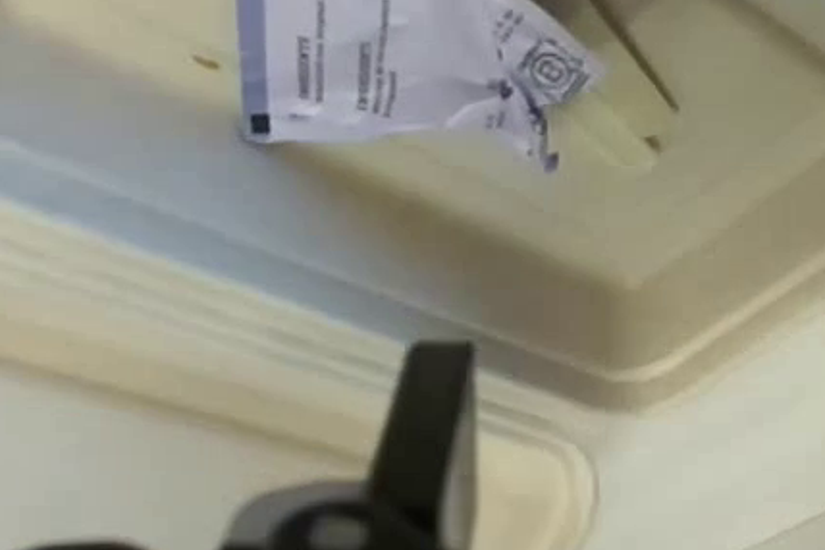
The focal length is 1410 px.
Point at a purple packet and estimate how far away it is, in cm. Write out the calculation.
Location: (392, 37)
Opposite edges: (236, 30), (603, 64)
Span in the image = sqrt((603 - 236)**2 + (64 - 30)**2) = 369 px
True span ~ 7.3 cm
Depth = focal length * true span / span in the image = 1410 * 7.3 / 369 = 27.9 cm
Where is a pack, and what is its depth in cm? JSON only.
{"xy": [93, 70], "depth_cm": 27.8}
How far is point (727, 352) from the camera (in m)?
0.371
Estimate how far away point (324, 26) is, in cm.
27.1
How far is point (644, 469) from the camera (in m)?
0.479
